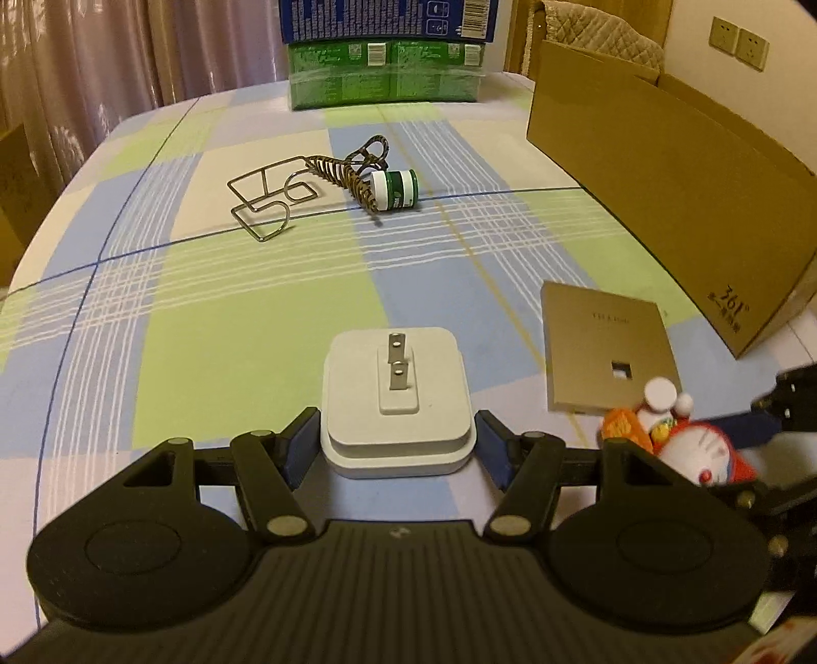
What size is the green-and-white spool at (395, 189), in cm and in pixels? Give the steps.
True size ≈ 3.3 cm
Edges: (373, 190), (418, 189)
Size in pixels = √((418 - 373)² + (190 - 189)²) = 45 px
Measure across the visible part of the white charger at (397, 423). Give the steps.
True size ≈ 5.9 cm
Edges: (394, 330), (399, 476)
Size in pixels = √((399 - 394)² + (476 - 330)²) = 146 px
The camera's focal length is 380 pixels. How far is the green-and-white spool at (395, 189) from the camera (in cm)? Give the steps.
Depth = focal length · true size / size in pixels = 380 · 3.3 / 45 = 27.9 cm
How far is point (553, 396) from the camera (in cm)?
17.4
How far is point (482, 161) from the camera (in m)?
0.350
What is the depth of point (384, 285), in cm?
23.1
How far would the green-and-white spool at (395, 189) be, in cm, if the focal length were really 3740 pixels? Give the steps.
Depth = focal length · true size / size in pixels = 3740 · 3.3 / 45 = 274.3 cm
